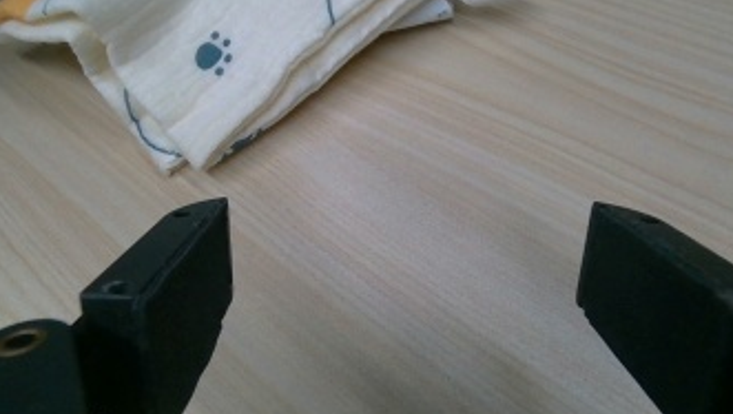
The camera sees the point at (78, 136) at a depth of 0.18m.
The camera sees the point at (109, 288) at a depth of 0.07m.
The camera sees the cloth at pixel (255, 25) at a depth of 0.19m.
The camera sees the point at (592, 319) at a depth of 0.09m.
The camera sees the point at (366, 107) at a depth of 0.18m.
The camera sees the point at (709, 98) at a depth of 0.17m.
